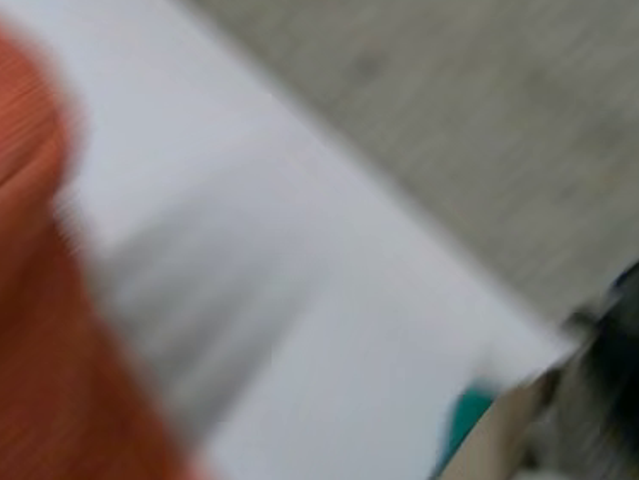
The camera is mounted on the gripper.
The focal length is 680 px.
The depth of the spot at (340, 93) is 0.601 m.
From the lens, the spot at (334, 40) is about 0.580 m away.
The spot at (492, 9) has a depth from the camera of 0.530 m.
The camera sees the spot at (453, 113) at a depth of 0.582 m.
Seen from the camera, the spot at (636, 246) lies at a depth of 0.581 m.
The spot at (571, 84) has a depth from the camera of 0.539 m.
